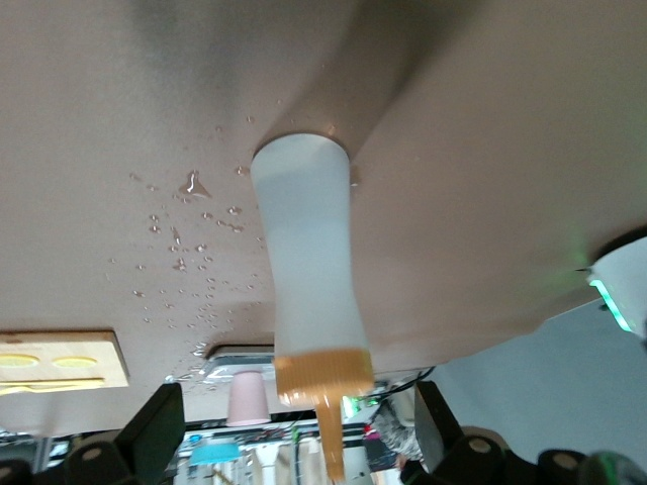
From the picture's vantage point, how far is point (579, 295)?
688mm

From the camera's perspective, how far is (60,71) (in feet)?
0.643

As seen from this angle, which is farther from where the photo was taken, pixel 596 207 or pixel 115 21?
pixel 596 207

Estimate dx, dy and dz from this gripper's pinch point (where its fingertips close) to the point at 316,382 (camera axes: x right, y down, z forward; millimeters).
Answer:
(6, 11, 36)

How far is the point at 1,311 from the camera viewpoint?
446 millimetres

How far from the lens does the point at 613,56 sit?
0.230 meters

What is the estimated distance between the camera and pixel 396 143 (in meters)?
0.277

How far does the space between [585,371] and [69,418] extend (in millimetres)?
1701

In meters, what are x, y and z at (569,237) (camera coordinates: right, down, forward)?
(0.286, -0.007, 0.456)

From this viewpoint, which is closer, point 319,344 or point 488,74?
point 319,344

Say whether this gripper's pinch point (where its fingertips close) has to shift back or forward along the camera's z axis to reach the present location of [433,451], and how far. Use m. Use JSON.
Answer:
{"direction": "back", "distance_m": 0.041}

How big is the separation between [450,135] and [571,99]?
0.262 feet

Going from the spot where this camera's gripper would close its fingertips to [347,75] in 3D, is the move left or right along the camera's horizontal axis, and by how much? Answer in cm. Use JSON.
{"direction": "right", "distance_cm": 2.3}

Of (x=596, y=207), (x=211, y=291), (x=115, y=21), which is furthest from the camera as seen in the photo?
(x=211, y=291)

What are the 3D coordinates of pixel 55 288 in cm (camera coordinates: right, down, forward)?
(-28.8, 4.7, 41.2)

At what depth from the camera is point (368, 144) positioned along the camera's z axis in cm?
27.5

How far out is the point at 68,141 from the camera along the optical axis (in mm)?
238

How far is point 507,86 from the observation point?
241 mm

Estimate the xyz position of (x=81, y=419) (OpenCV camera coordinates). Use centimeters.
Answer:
(-80.3, 57.8, 127.2)

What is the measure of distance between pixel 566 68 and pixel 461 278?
1.111ft

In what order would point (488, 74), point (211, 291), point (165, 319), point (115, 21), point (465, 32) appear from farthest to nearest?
1. point (165, 319)
2. point (211, 291)
3. point (488, 74)
4. point (465, 32)
5. point (115, 21)

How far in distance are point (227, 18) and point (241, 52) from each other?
18mm

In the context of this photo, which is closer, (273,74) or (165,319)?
(273,74)

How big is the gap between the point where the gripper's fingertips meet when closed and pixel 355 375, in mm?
43

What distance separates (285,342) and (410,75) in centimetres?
16.8

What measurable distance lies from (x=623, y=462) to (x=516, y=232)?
28.3 centimetres

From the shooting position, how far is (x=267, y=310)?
550 millimetres
